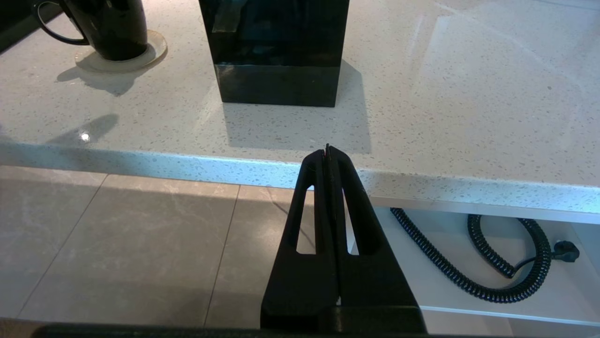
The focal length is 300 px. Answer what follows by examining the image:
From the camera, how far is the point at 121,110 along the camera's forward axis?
339mm

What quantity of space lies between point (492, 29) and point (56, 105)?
62.3cm

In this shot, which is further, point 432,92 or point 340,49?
point 432,92

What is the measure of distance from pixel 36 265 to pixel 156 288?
475 mm

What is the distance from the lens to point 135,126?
0.32m

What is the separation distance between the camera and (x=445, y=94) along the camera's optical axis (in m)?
0.37

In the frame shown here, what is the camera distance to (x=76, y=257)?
3.686 ft

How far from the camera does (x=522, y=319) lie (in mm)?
602

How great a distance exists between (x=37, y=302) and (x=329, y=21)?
135.7 cm

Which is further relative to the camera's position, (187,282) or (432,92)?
(187,282)

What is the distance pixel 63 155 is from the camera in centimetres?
31.0

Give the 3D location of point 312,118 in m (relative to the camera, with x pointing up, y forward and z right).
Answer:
(0.058, 0.333, 0.011)

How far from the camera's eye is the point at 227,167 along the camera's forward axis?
0.30m

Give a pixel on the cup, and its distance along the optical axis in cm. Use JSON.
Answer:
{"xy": [113, 28], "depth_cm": 36.4}

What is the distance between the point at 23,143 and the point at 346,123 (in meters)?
0.34

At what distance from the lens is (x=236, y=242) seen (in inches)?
45.91

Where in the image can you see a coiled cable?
(451, 271)

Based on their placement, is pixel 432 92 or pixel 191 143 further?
pixel 432 92

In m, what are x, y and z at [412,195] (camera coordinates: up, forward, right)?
(-0.025, 0.308, 0.112)
